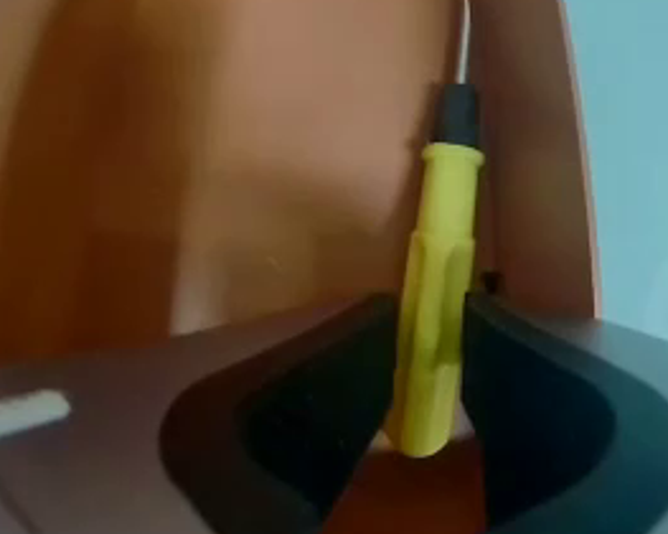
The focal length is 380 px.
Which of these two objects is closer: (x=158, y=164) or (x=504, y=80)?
(x=504, y=80)

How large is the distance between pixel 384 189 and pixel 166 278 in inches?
3.16

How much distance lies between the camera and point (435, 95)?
125mm

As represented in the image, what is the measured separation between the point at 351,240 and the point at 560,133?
75mm

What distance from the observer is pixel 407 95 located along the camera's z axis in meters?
0.126

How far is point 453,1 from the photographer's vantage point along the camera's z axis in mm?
121

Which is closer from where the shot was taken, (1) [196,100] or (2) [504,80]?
(2) [504,80]

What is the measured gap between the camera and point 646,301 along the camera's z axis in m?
0.132

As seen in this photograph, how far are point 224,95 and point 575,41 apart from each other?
0.147 m

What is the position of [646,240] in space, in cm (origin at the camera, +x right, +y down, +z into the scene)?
(12.6, -0.1, 13.0)

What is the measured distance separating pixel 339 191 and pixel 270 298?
0.042 meters

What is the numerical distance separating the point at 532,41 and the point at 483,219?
6.5 centimetres

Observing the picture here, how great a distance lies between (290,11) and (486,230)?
0.110 m

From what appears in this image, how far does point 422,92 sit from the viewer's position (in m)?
0.126

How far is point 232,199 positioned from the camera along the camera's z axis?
0.435ft

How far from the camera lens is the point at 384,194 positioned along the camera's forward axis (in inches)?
5.14

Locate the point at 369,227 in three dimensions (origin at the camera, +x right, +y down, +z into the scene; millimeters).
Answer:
(12, -13, 132)

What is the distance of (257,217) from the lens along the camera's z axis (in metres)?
0.133

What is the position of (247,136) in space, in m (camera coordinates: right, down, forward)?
(-0.031, -0.043, 0.130)

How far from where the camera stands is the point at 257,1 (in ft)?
0.405
